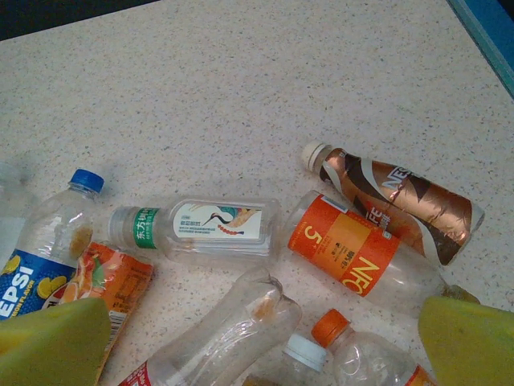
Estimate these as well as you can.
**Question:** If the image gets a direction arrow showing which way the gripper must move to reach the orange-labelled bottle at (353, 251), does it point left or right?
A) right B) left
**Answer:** A)

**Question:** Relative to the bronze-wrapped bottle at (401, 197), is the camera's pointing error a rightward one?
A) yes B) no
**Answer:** B)

